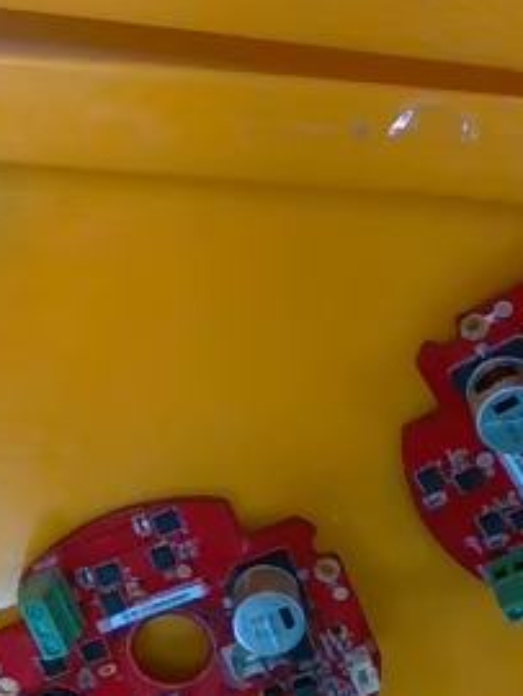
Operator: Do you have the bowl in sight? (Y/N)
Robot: N
Operator: Tell me the distance from the viewpoint to pixel (x=274, y=302). Tell me briefly.
Robot: About 22 centimetres.
Operator: Guess how far the circuit boards at (x=176, y=661) is from the lens. Tell me briefly.
Robot: I'd estimate 25 centimetres.
Operator: Quick one: depth of pixel (x=454, y=612)? Tell me briefly.
Robot: That's 26 centimetres.
